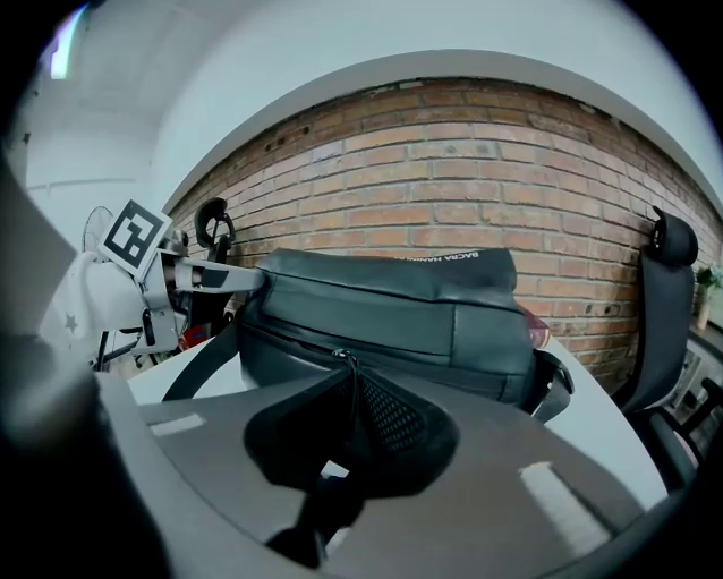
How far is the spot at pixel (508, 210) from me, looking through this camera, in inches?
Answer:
13 inches
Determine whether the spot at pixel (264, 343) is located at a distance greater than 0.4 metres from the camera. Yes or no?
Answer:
No
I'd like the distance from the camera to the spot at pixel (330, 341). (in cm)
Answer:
14 centimetres
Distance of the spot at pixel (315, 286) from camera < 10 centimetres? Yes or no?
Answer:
No
